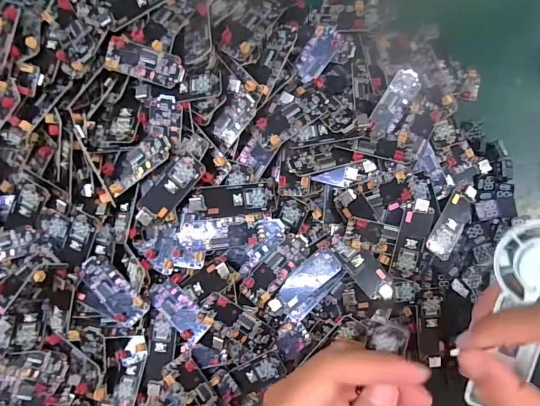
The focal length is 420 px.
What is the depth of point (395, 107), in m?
0.264
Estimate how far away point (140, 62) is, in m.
0.247
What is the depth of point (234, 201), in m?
0.255
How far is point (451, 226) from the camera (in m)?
0.266
